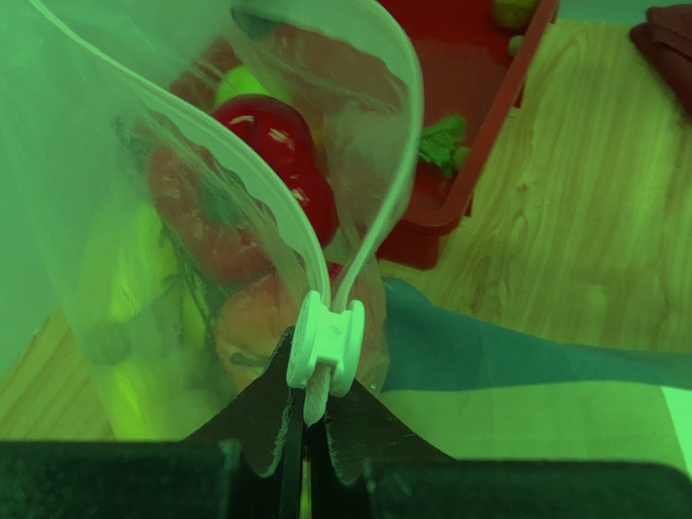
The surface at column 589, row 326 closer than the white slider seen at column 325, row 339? no
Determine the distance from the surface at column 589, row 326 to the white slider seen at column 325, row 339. ~35.2 centimetres
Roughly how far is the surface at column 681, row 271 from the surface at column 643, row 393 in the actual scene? ~24.2 centimetres
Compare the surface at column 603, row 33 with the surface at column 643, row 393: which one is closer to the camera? the surface at column 643, row 393
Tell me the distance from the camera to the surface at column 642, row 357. ~24.8 centimetres
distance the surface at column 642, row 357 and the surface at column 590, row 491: ~24.5 centimetres
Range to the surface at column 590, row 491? ~3.3 centimetres
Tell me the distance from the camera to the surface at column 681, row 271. ~42.4 centimetres
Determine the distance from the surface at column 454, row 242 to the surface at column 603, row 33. ~32.4 centimetres
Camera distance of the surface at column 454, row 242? ~46.3 centimetres
